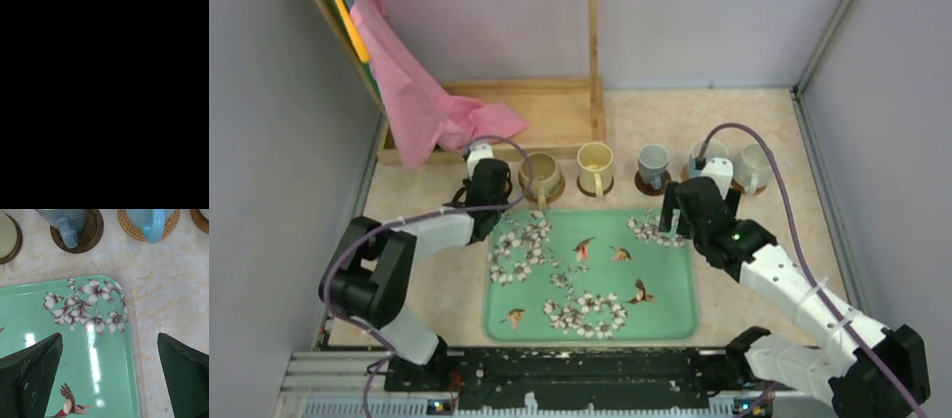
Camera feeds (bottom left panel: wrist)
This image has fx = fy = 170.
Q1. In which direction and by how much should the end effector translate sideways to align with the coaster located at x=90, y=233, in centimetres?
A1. left 3.7 cm

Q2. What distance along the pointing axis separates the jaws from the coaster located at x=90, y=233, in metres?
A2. 0.201 m

